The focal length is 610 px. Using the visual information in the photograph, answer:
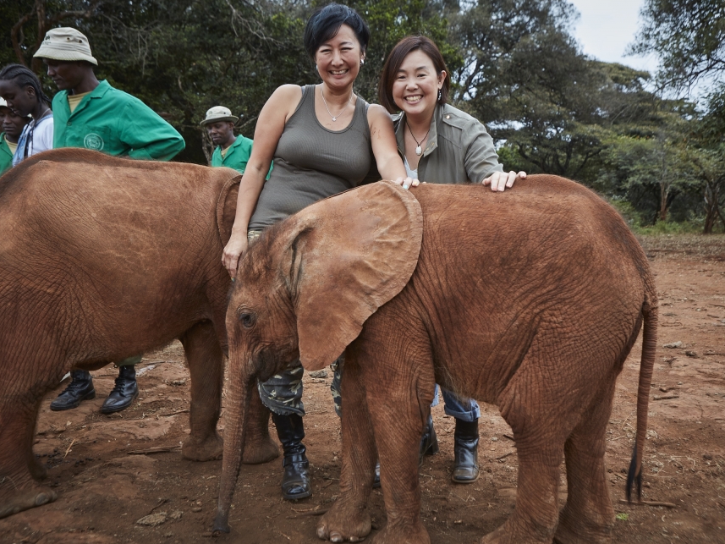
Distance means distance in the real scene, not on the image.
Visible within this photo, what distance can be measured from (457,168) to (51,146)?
3577 millimetres

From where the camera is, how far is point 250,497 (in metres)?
4.02

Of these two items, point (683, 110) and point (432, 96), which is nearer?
point (432, 96)

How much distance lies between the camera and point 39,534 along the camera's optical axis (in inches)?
142

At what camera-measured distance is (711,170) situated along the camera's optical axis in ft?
71.9

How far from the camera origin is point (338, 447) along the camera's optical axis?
4.89m

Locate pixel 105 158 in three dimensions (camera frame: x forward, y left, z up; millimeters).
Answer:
(4152, 1733, 766)

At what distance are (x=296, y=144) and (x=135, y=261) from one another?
1.27m

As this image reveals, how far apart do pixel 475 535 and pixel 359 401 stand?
1.03 meters

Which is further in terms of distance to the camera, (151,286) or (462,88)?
(462,88)

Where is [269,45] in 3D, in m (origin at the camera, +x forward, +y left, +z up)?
(15.53, 2.36, 5.77)

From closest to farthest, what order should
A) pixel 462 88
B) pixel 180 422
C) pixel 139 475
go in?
pixel 139 475, pixel 180 422, pixel 462 88

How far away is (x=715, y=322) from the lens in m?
8.31

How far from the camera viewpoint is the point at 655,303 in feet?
9.87

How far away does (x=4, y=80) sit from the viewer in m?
5.32

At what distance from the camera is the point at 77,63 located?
14.9ft

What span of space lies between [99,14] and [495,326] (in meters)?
14.5

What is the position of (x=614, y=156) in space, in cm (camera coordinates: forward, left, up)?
(2866, -1204, 549)

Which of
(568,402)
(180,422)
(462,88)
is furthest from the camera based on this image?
(462,88)

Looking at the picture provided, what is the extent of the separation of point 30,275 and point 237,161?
15.1 ft

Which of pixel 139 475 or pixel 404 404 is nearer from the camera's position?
pixel 404 404

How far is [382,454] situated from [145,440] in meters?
2.66

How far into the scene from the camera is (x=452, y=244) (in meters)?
3.11
